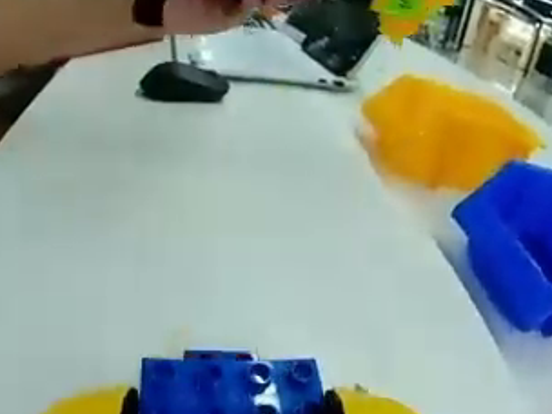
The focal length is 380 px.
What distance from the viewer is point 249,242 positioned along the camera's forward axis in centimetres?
24.1

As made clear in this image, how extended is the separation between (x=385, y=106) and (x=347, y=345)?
0.281m

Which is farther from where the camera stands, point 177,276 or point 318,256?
point 318,256

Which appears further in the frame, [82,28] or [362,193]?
[362,193]

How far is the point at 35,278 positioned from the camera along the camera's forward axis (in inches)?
6.93

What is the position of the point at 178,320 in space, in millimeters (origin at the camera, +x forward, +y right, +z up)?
(181, -48, -57)

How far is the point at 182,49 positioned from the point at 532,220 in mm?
542

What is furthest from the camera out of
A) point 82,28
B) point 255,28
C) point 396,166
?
point 255,28

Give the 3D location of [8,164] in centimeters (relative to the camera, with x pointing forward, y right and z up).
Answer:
(25.0, -21.2, 3.5)

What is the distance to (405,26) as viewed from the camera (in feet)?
0.767

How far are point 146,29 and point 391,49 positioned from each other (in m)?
0.998

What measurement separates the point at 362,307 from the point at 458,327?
6.9 centimetres

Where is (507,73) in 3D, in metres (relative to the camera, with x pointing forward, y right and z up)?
(4.486, 3.332, 1.863)

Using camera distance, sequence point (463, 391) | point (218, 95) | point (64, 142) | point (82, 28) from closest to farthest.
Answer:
point (463, 391) → point (82, 28) → point (64, 142) → point (218, 95)

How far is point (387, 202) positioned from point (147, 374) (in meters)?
0.253

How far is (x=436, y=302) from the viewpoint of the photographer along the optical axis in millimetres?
231

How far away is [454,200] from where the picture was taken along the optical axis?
35.1cm

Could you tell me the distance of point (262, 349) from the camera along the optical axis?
179mm

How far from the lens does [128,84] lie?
42.4cm

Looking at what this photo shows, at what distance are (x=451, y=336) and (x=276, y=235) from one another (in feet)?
0.431

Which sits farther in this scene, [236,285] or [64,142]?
[64,142]

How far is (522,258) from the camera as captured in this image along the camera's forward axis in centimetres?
21.7

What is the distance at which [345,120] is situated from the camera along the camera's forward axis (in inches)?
17.83
